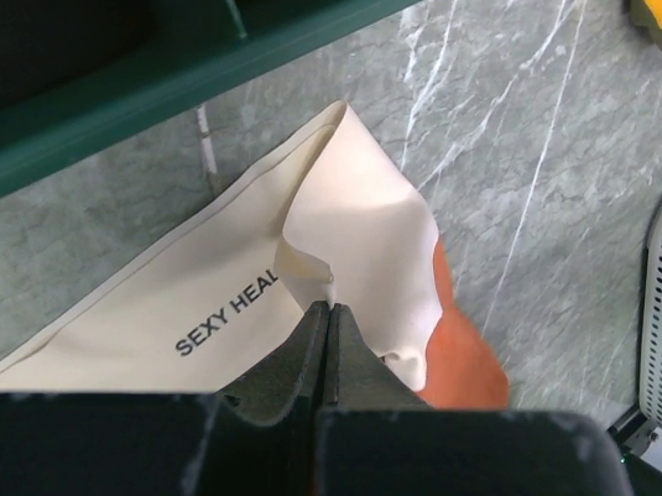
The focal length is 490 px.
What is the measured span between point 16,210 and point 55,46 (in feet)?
0.156

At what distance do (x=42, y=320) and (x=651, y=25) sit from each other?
1.057ft

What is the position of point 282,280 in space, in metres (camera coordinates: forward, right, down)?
(0.193, -0.019, 0.013)

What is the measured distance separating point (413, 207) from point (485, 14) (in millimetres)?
93

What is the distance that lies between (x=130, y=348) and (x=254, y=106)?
9.6 cm

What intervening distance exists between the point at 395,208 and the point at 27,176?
16.4cm

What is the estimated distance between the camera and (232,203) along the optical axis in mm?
178

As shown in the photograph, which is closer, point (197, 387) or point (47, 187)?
point (47, 187)

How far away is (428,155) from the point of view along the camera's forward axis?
22.5 cm

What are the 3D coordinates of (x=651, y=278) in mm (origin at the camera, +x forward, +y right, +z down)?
(396, 273, 26)

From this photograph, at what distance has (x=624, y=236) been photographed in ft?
1.206

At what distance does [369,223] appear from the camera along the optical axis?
21.0cm

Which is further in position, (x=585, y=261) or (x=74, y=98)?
(x=585, y=261)

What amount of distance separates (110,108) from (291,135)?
0.376 ft

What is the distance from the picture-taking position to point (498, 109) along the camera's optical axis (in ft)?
0.791

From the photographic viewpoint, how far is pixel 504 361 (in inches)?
12.78

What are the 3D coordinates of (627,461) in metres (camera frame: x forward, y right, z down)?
(0.492, 0.316, 0.227)

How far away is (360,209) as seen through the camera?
8.11 inches

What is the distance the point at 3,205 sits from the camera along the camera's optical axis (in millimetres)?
140

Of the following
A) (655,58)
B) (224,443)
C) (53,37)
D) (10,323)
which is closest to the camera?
(224,443)

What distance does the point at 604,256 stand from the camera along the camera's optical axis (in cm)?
35.9

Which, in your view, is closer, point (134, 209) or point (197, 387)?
point (134, 209)

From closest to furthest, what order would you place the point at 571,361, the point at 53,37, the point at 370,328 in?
the point at 53,37
the point at 370,328
the point at 571,361
